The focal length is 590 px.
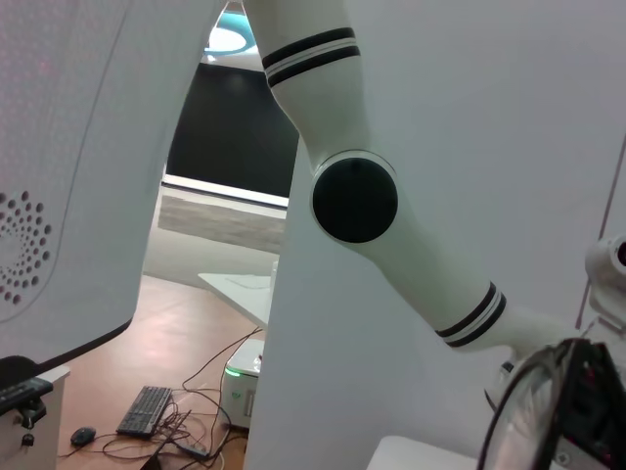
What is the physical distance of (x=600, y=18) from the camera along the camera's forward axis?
595 mm

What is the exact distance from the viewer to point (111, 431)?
4.809 feet

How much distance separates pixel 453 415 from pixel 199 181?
1.978 meters

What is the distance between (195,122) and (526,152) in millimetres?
2017

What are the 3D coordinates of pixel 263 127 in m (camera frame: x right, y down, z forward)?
(-0.229, -0.446, 2.417)

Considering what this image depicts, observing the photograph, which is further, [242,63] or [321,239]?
[242,63]

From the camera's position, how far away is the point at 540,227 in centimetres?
63.0

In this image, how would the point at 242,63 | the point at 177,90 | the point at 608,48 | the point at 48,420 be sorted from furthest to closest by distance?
the point at 242,63, the point at 48,420, the point at 608,48, the point at 177,90

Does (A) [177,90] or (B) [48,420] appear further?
(B) [48,420]

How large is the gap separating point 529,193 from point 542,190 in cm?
1.3

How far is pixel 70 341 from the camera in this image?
231 millimetres

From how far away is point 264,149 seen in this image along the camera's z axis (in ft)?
7.970

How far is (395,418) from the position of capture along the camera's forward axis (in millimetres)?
688

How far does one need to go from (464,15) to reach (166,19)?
0.452 m

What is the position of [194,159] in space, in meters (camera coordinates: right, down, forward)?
(-0.525, -0.326, 2.482)

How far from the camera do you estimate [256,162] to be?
244.1 centimetres

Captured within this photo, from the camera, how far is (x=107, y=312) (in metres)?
0.251
